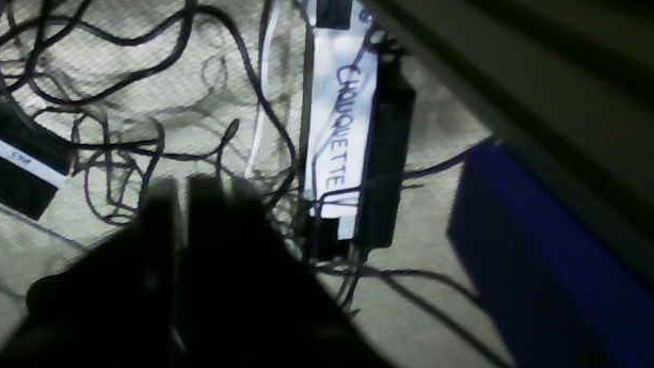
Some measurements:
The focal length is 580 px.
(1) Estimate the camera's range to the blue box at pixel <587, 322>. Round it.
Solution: Looking through the camera, the blue box at pixel <587, 322> is about 7 in away.
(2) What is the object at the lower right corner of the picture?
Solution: It is a blue, box-shaped object.
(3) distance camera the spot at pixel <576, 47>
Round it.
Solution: The estimated depth of the spot at pixel <576, 47> from the camera is 9 in.
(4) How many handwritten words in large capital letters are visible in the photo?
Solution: There is one handwritten word in large capital letters.
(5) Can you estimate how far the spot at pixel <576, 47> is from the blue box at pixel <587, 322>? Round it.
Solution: In the real scene, the blue box at pixel <587, 322> and the spot at pixel <576, 47> are separated by 4 in, point to point.
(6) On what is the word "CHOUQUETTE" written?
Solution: On a white label.
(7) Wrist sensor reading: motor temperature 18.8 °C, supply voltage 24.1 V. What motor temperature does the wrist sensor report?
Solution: 18.8 °C
